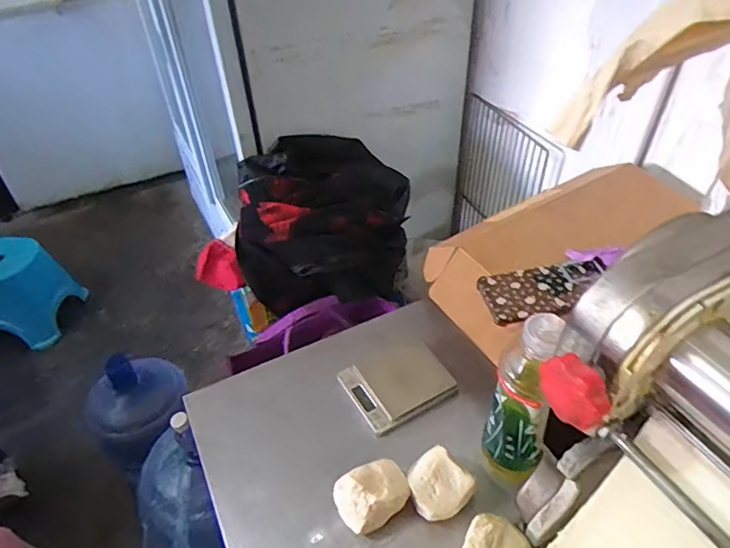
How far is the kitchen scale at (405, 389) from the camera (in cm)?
67.2
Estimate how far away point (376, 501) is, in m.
0.533
